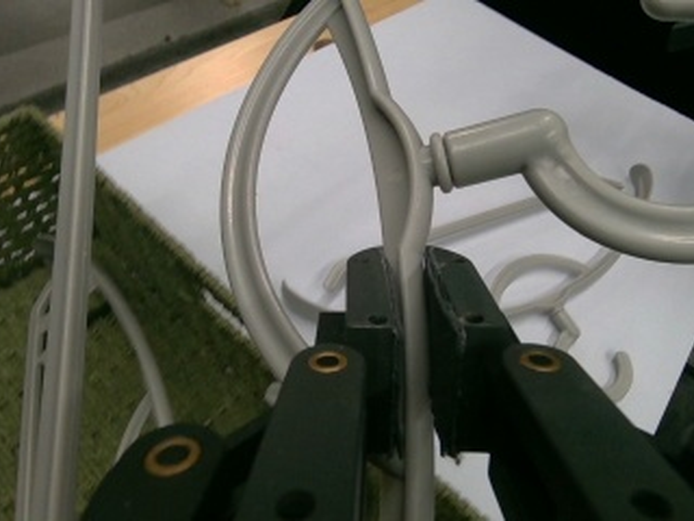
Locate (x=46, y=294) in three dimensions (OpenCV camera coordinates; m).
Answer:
(-0.209, 0.023, 0.328)

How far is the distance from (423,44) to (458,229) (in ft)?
1.018

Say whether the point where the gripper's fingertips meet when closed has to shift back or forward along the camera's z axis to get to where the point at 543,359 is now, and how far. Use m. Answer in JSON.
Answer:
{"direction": "back", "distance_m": 0.041}

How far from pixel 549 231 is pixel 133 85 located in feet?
1.497

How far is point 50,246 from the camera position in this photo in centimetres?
33.8

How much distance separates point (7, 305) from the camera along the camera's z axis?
1.070 feet

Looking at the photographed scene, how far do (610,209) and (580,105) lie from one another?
1.895ft

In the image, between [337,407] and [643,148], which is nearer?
[337,407]

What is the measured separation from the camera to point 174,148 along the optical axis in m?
0.439

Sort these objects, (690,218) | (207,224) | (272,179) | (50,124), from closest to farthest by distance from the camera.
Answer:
1. (690,218)
2. (50,124)
3. (207,224)
4. (272,179)

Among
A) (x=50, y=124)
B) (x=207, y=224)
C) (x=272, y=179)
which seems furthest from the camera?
(x=272, y=179)

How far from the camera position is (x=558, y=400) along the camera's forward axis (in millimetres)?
62

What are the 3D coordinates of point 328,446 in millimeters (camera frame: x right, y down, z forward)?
(-2, 22, 56)

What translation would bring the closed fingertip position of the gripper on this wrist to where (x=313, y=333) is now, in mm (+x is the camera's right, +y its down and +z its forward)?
(-37, 48, 238)

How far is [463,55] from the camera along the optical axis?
60.9 centimetres

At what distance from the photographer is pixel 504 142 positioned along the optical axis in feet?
0.314

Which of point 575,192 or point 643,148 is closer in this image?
point 575,192

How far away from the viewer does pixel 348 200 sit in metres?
0.435

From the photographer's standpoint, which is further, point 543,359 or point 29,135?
point 29,135

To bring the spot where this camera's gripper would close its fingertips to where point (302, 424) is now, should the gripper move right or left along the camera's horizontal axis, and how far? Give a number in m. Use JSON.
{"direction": "left", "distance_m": 0.018}

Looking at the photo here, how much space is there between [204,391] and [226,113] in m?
0.288

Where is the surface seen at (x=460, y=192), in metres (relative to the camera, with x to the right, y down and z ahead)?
(0.113, -0.068, 0.463)

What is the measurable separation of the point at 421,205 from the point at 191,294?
204 mm

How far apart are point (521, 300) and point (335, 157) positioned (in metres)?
0.221

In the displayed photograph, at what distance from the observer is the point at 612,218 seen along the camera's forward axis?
91mm

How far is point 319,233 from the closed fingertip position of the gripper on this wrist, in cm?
29.9

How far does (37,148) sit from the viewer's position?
0.298 meters
